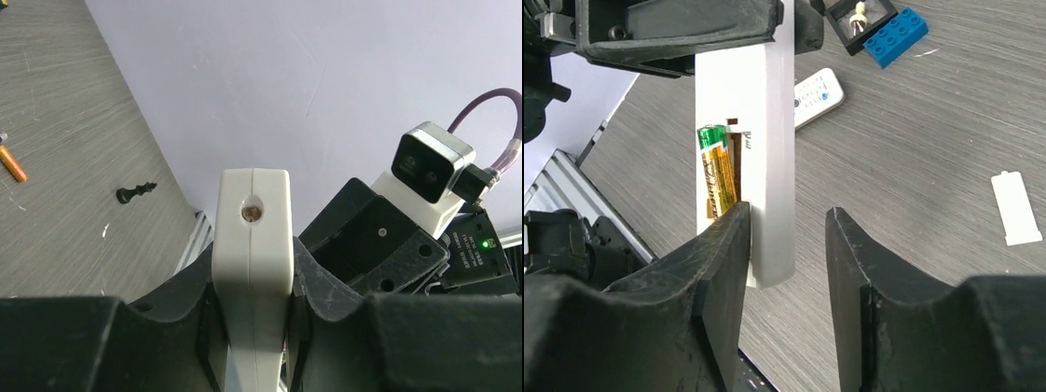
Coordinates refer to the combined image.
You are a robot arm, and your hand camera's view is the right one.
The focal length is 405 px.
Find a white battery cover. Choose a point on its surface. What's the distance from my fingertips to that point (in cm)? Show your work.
Where the fingertips would meet: at (786, 215), depth ~ 14.9 cm
White battery cover: at (1016, 209), depth ~ 34.4 cm
Forward = object depth - fingertip depth = 34.4 - 14.9 = 19.5 cm
Right of the fingertips ~ 19.3 cm
Down from the fingertips ~ 1.8 cm
Straight-line distance = sqrt(forward**2 + right**2 + down**2) = sqrt(19.5**2 + 19.3**2 + 1.8**2) = 27.5 cm
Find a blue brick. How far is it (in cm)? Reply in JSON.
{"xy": [895, 36], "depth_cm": 43.8}
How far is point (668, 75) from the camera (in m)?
0.21
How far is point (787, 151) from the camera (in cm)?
14.5
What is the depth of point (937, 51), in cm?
43.0
